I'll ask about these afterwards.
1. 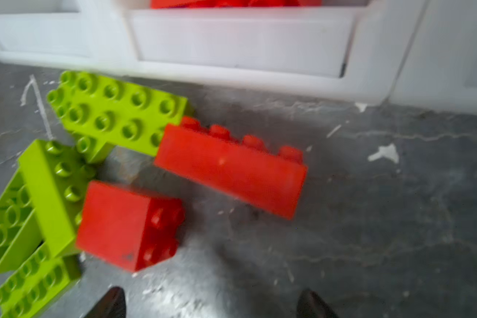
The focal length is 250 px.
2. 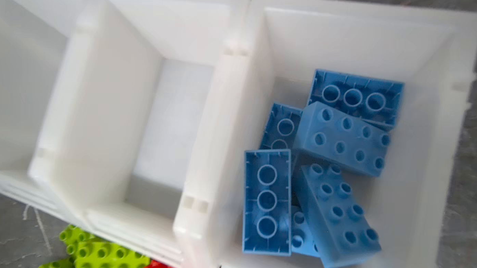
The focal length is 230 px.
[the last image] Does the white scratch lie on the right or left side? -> left
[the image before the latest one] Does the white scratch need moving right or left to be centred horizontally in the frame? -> left
